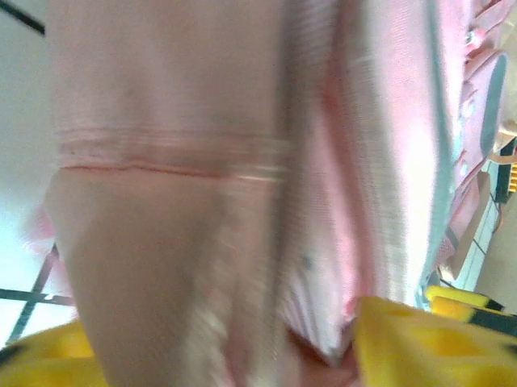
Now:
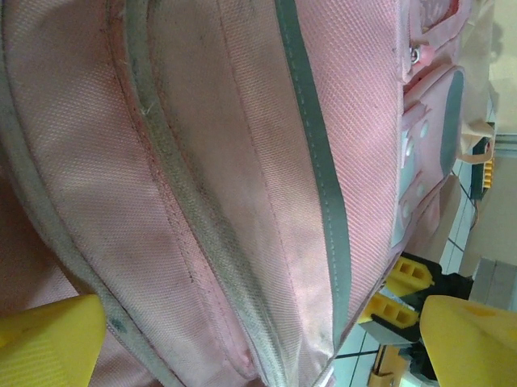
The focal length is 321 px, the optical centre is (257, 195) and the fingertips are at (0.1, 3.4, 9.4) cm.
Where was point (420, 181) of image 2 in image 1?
[464, 159]
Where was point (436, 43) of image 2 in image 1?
[485, 27]
